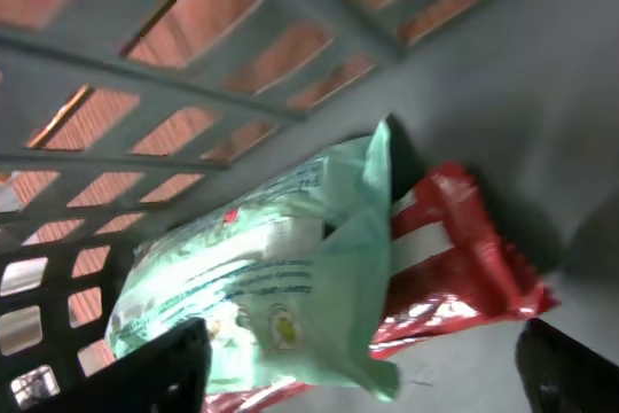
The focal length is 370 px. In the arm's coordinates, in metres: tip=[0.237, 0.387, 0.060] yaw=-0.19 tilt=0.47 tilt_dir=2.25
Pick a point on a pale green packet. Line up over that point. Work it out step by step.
Pale green packet: pixel (258, 310)
Going straight down, the gripper lands at: (358, 339)
Gap right in the picture ≈ -0.021 m
Gap up in the picture ≈ 0.009 m
Picture right, in the arm's axes = (cos(yaw), sin(yaw)) = (cos(-0.19), sin(-0.19)) = (0.982, -0.189)
Picture up, in the arm's axes = (-sin(yaw), cos(yaw)) = (0.189, 0.982)
Move = gap right × picture right + gap up × picture up = -0.021 × (0.982, -0.189) + 0.009 × (0.189, 0.982) = (-0.019, 0.013) m
Goal = tip + move = (0.237, 0.387) + (-0.019, 0.013) = (0.218, 0.400) m
Length of the move = √((-0.019)² + 0.013²) = 0.023 m
Lined up to begin with (within 0.02 m)? 0.023 ≥ 0.02, so no
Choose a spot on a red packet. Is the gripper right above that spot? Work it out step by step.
Red packet: pixel (463, 264)
Going straight down, the gripper lands at: (358, 339)
Gap right in the picture ≈ 0.023 m
Gap up in the picture ≈ 0.019 m
Picture right, in the arm's axes = (cos(yaw), sin(yaw)) = (cos(-0.19), sin(-0.19)) = (0.982, -0.189)
Picture up, in the arm's axes = (-sin(yaw), cos(yaw)) = (0.189, 0.982)
Move = gap right × picture right + gap up × picture up = 0.023 × (0.982, -0.189) + 0.019 × (0.189, 0.982) = (0.026, 0.014) m
Goal = tip + move = (0.237, 0.387) + (0.026, 0.014) = (0.263, 0.401) m
Length of the move = √(0.026² + 0.014²) = 0.030 m
Lined up (within 0.02 m)? 0.030 ≥ 0.02, so no
